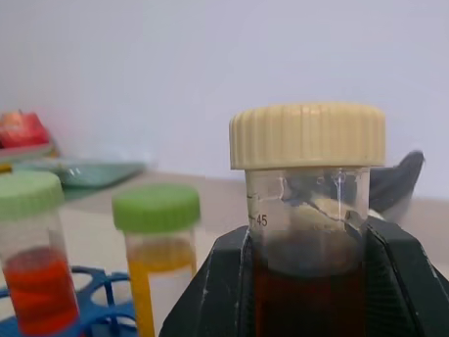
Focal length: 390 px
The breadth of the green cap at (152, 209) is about 31 millimetres.
